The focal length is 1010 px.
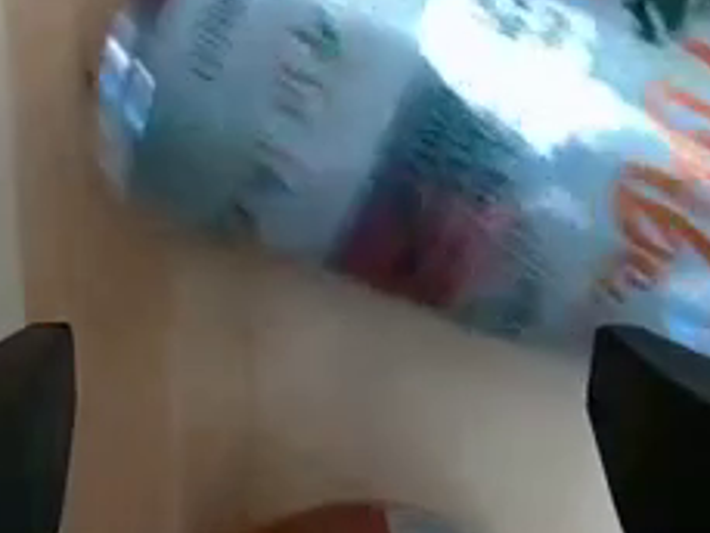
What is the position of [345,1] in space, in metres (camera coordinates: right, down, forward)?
(-0.001, -0.029, 0.108)

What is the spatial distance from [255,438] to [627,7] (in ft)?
0.292

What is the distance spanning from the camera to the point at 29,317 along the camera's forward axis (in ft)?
0.521

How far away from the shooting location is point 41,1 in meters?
0.152

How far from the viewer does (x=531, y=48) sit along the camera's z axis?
11.0 cm

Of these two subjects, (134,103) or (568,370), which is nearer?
(134,103)

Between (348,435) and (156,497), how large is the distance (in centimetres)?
3.3

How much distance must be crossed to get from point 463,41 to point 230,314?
69mm

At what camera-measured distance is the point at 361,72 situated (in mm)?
109

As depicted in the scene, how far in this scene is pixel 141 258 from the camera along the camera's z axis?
6.26 inches

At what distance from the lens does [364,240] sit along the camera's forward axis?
121 mm

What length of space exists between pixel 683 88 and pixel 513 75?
0.061 ft

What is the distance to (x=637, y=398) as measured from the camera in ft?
0.327

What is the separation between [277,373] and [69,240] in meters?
0.040

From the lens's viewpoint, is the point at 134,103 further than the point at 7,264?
No

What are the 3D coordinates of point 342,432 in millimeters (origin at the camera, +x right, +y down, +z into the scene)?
(-3, 27, 165)

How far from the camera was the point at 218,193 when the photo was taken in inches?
4.76

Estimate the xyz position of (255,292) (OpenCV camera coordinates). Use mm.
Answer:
(-16, 4, 161)

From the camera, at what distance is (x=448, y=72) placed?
109mm

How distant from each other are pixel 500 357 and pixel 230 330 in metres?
0.043
